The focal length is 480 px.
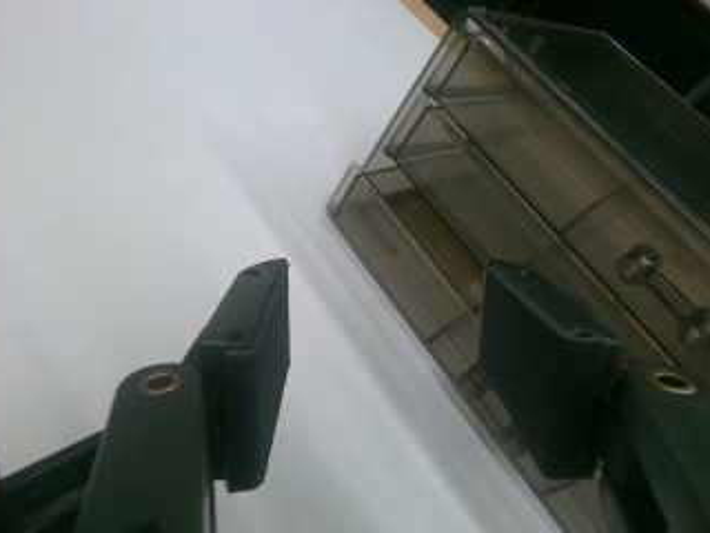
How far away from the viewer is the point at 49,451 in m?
0.125

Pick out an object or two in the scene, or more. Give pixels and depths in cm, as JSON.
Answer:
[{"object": "small metal handle", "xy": [668, 294], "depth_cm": 15.0}]

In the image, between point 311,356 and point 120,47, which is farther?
point 120,47

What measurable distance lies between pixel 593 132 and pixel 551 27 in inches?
3.12

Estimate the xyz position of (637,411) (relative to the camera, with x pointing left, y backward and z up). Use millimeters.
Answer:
(-36, -62, -18)

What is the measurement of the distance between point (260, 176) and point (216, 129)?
1.30 inches

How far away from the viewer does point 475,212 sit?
0.193 meters

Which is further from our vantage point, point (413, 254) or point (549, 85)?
point (413, 254)

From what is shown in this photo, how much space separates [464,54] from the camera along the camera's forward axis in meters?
0.179

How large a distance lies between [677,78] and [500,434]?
152.6cm

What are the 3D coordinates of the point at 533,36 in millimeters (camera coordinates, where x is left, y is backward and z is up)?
(-72, -198, 93)

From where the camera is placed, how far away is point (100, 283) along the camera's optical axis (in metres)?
0.159

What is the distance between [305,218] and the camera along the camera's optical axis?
0.220 meters

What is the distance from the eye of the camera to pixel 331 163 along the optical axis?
252 millimetres

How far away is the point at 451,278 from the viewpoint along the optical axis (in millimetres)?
207

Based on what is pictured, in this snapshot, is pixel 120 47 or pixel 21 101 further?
pixel 120 47

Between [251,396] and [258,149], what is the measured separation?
18.2cm

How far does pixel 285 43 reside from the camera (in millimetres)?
304
